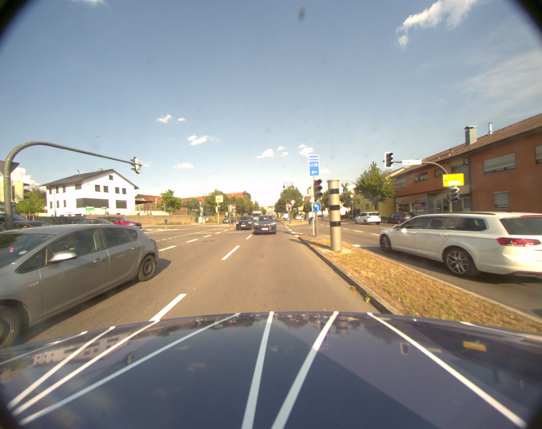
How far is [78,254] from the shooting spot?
130 inches

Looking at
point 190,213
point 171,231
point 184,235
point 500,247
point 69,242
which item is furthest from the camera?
point 190,213

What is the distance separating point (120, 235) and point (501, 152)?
85.9 ft

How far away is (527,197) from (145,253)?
24721 mm

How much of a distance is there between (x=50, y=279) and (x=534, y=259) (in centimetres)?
774

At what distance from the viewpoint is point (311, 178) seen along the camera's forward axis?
11.4m

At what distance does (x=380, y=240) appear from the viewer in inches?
290

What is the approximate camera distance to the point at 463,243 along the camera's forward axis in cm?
418

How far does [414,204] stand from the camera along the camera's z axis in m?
27.6

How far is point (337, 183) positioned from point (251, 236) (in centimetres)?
989

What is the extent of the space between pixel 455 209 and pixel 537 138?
854 centimetres

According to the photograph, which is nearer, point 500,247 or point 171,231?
point 500,247

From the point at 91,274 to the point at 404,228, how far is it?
317 inches

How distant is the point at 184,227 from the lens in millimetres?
29186

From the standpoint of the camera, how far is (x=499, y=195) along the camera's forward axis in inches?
649

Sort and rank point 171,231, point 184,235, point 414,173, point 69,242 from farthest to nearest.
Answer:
point 414,173
point 171,231
point 184,235
point 69,242

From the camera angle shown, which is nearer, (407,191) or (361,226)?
(361,226)

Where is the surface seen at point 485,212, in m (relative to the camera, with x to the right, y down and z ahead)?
(19.60, -0.39, 17.49)

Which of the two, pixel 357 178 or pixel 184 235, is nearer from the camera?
pixel 184 235

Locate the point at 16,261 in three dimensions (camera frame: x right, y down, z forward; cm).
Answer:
(-455, 79, 339)

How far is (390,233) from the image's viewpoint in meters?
6.84

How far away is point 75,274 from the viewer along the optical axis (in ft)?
9.99

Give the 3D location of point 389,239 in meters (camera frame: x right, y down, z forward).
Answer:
(4.18, 0.80, 6.78)
